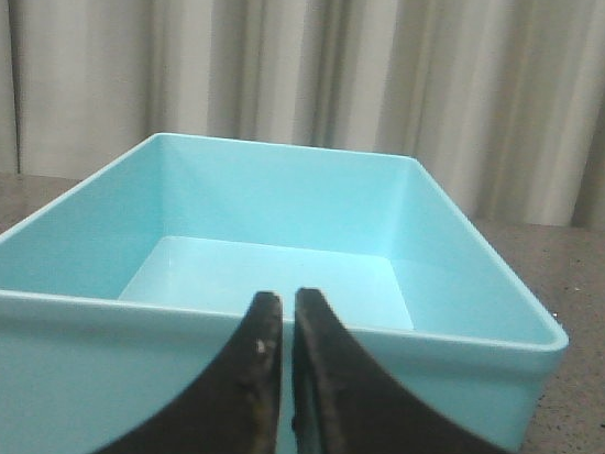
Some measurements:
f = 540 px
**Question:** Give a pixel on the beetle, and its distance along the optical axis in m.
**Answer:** Not in the image

**Question:** Can you see the box? (Y/N)
**Answer:** Y

**Question:** Please report the distance between the lens and the point at 398,87. Roughly is fine.
**Answer:** Roughly 0.65 m

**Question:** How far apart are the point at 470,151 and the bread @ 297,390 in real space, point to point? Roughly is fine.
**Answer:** Not in frame

**Question:** Camera-to-point at 65,412 range? Roughly is fine.
**Answer:** Roughly 0.22 m

